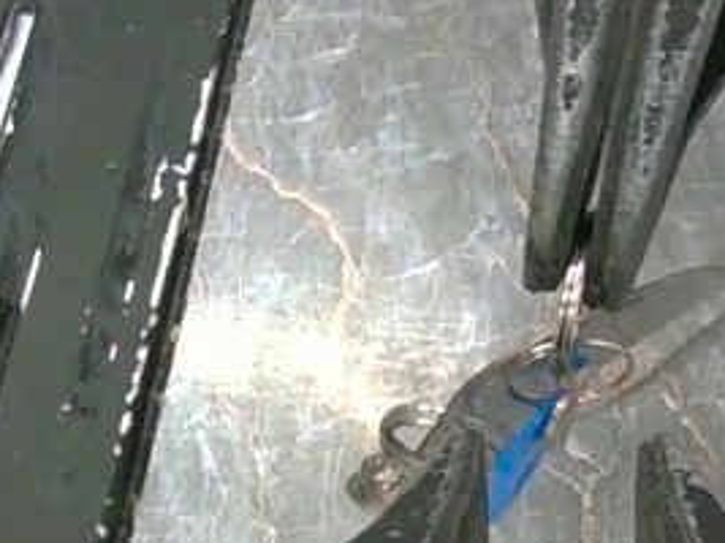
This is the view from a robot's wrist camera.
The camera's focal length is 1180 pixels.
<question>Give me the depth of pixel column 240, row 223.</question>
<answer>38.6 centimetres</answer>
<question>Between pixel column 609, row 202 and pixel column 234, row 61, which is at greater depth?</question>
<answer>pixel column 234, row 61</answer>
<question>How far is pixel column 213, row 4 from me, looking through this camera?</question>
<answer>41.3 centimetres</answer>
<question>Estimate the camera's range to pixel column 666, row 340.</question>
<answer>36.5 centimetres</answer>
<question>How far does the camera sit from pixel column 226, row 115?</question>
<answer>40.2 centimetres</answer>
